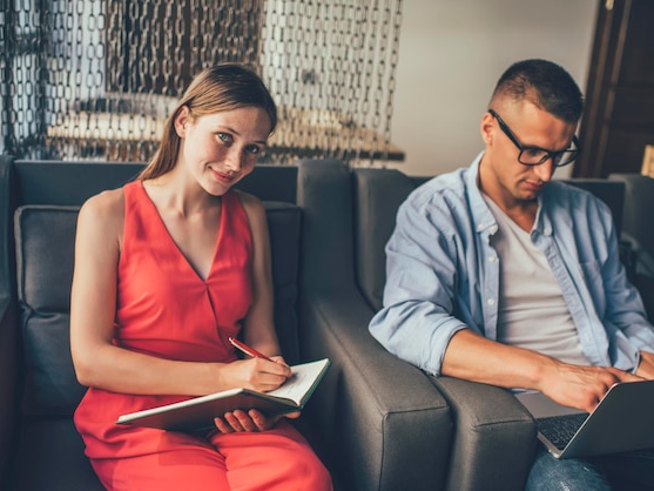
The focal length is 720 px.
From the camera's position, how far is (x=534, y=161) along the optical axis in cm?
168

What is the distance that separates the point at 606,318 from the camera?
1.89 meters

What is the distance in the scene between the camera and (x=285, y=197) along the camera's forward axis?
1928 millimetres

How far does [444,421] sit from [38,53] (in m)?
1.46

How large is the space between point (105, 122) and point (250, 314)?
1.00 meters

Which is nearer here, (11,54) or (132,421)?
(132,421)

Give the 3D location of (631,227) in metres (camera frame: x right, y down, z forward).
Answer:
(0.96, -0.06, 2.25)

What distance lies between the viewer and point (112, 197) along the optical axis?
4.87 feet

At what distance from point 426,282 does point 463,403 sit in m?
0.31

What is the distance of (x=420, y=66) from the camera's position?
14.5ft

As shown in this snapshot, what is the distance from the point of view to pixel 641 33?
4747mm

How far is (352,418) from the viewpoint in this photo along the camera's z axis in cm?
148

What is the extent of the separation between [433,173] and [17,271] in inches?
133

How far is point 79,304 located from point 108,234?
0.15m

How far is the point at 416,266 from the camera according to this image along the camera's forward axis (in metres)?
1.66

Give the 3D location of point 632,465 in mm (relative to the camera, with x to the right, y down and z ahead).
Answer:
(623, 449, 1456)

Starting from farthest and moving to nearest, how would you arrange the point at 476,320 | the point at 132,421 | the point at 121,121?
the point at 121,121
the point at 476,320
the point at 132,421

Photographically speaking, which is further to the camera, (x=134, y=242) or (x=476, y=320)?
(x=476, y=320)

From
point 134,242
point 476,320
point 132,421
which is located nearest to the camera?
point 132,421

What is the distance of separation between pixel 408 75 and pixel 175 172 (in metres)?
3.10

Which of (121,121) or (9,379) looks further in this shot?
(121,121)

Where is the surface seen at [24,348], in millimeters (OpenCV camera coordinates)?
(-690, 234, 1641)

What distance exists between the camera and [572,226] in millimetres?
1868
